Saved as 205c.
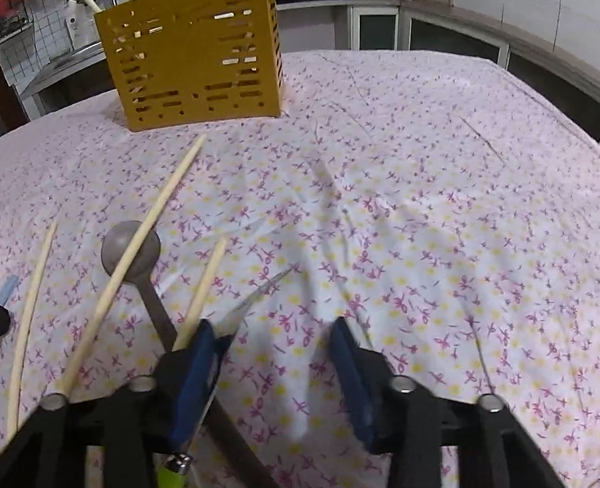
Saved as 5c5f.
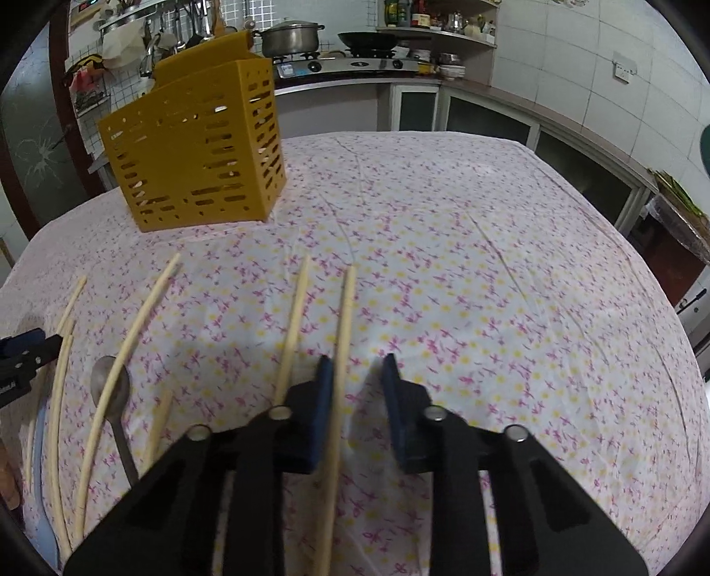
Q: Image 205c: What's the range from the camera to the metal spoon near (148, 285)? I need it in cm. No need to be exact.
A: 14 centimeters
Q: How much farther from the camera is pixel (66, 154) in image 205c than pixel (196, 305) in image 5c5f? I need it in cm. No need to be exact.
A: 9 centimeters
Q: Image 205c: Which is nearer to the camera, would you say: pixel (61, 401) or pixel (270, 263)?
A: pixel (61, 401)
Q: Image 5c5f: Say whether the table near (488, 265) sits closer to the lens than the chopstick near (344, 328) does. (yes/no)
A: no
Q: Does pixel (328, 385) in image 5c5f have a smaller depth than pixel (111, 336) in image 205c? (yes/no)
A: yes
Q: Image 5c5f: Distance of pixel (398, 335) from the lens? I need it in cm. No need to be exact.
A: 14 centimeters
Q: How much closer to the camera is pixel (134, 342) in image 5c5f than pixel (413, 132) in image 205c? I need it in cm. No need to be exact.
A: 10 centimeters
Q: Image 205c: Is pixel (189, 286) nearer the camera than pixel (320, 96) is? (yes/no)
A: yes
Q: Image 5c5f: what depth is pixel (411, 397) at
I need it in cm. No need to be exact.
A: 9 centimeters
